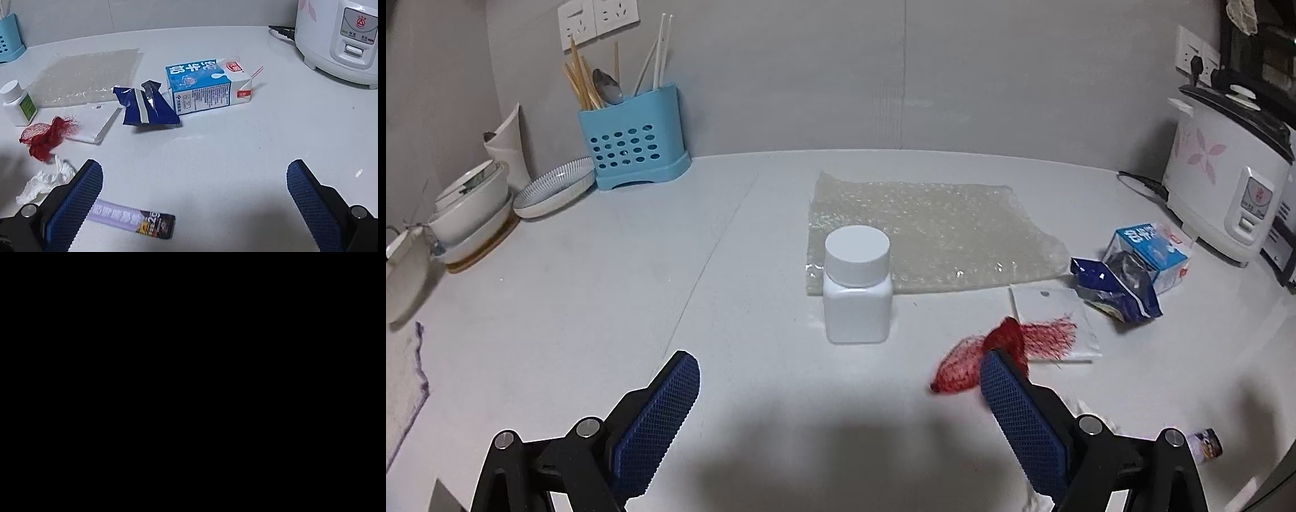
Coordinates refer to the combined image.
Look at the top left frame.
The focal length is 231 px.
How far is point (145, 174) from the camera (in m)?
0.232
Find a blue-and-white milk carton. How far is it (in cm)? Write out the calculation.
Pixel: (206, 88)
Edge pixels: (168, 91), (254, 78)
Size in the image = √((254 − 168)² + (91 − 78)²) = 87 px
Actual size ≈ 11.3 cm
Depth = focal length × actual size / size in the image = 231 × 11.3 / 87 = 30.0 cm
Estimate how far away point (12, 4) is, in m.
0.480
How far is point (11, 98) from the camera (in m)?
0.264
